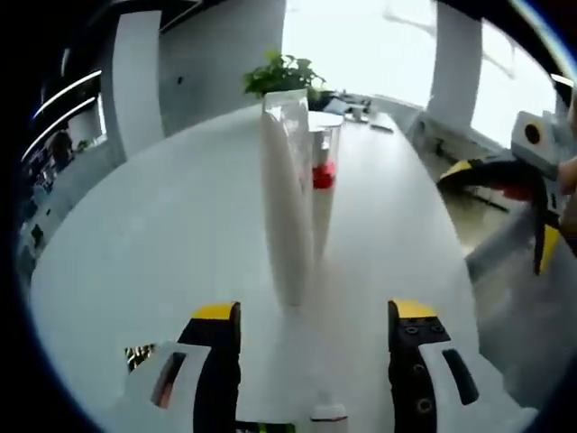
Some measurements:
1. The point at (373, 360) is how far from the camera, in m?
0.143
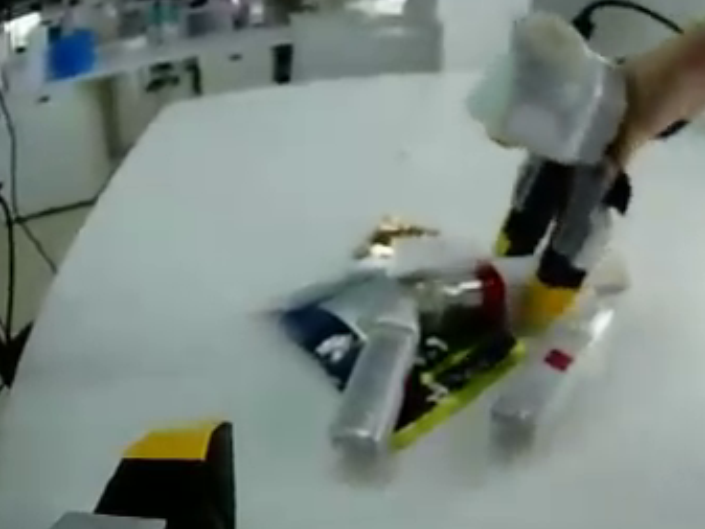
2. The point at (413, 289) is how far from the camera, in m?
0.347
